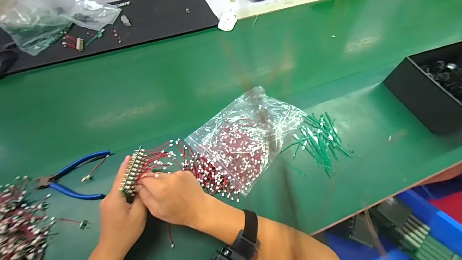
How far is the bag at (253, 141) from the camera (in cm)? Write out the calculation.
Edges: (294, 106), (231, 188)
True size parallel to the image plane ≈ 24.1 cm
Apparent size = √((294 − 231)² + (188 − 106)²) = 103 px
Focal length ≈ 200 px
Depth = focal length × true size / apparent size = 200 × 24.1 / 103 = 46.8 cm
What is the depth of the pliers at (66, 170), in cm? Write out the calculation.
Edges: (37, 188), (110, 151)
True size parallel to the image plane ≈ 16.8 cm
Apparent size = √((110 − 37)² + (188 − 151)²) = 82 px
Depth = focal length × true size / apparent size = 200 × 16.8 / 82 = 41.0 cm
